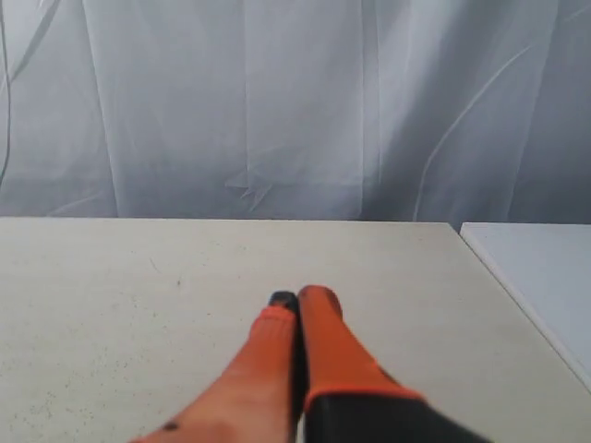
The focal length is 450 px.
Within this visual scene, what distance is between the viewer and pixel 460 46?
75.9 centimetres

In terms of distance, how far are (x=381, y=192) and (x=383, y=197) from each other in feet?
0.044

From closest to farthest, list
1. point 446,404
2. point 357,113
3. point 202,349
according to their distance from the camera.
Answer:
1. point 446,404
2. point 202,349
3. point 357,113

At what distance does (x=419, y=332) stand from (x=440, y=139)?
0.414 metres

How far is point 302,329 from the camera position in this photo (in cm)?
9.8

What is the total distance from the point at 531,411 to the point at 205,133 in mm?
628

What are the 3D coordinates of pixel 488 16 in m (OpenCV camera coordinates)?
(0.311, -0.300, 0.737)

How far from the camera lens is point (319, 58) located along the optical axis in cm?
76.2

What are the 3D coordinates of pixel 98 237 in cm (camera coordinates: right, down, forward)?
(-29.7, 5.2, 69.3)

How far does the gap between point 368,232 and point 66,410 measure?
497 mm

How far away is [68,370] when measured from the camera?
46.0 cm

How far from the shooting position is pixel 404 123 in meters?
0.818

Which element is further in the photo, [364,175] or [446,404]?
[364,175]

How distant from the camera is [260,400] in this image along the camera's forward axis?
7.0 cm

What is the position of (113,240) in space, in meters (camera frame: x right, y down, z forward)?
(-0.272, 0.056, 0.688)

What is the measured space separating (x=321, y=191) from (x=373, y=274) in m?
0.267

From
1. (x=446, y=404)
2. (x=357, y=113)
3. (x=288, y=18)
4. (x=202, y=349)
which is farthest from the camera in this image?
(x=357, y=113)

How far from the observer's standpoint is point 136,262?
639mm

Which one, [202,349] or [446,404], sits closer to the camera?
[446,404]

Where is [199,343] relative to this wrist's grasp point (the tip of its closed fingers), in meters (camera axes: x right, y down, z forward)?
(-0.107, 0.122, 0.385)

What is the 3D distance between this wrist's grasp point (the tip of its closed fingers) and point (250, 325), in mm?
435

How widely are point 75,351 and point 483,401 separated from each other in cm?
42.2

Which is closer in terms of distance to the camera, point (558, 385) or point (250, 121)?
point (558, 385)

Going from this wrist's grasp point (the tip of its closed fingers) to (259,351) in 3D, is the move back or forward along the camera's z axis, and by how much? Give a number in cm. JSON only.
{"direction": "back", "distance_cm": 3.4}

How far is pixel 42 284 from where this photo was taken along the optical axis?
581 mm

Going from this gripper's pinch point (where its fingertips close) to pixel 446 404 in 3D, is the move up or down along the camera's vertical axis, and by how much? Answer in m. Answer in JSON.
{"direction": "down", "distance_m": 0.165}

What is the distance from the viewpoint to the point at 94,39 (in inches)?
28.95
